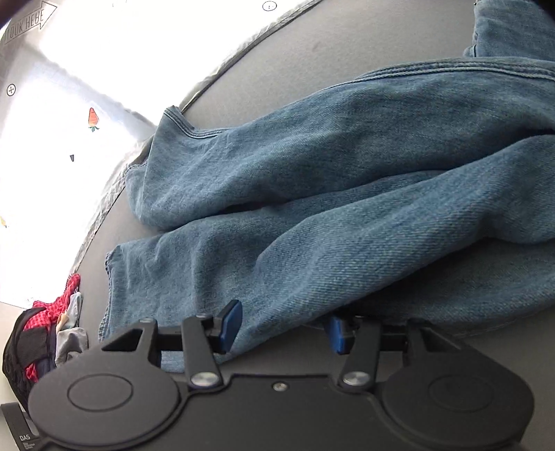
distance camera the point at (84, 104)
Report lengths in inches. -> 13.8 inches
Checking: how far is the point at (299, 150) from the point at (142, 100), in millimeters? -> 447 millimeters
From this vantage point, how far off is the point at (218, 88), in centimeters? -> 40.2 centimeters
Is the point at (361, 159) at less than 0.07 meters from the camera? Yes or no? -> No
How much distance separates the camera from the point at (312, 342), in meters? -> 0.156 meters
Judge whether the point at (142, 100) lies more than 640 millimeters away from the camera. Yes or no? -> No
